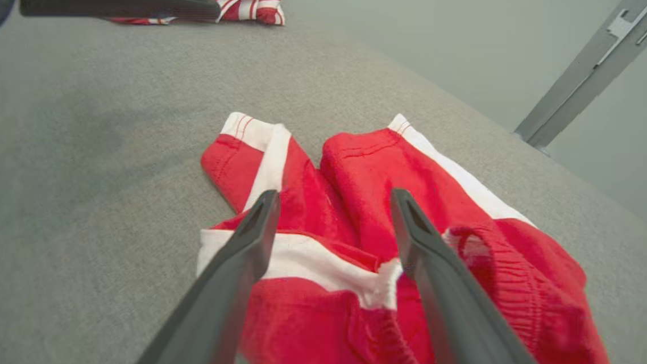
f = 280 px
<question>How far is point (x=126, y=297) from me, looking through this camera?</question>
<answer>I'd estimate 0.136 m.</answer>
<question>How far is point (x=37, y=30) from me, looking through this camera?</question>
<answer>I'd estimate 0.266 m.</answer>
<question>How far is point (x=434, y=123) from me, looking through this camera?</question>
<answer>I'd estimate 0.282 m.</answer>
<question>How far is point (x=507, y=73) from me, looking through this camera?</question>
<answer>I'd estimate 0.515 m.</answer>
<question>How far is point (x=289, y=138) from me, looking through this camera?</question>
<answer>I'd estimate 0.204 m.</answer>
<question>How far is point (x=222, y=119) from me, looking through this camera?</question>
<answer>I'd estimate 0.225 m.</answer>
